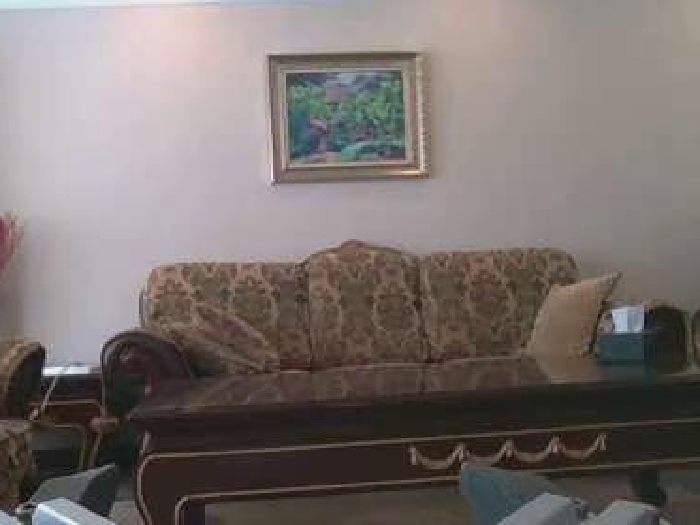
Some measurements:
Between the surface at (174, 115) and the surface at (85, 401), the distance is 5.3 feet.
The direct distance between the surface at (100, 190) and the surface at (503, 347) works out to 6.8 feet.
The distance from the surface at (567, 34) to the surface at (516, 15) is 0.9 feet.
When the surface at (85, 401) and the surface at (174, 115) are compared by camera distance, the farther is the surface at (174, 115).
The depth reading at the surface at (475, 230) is 12.8 feet.
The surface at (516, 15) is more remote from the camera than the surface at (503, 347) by 1.9 feet.
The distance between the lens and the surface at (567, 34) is 13.4 feet.
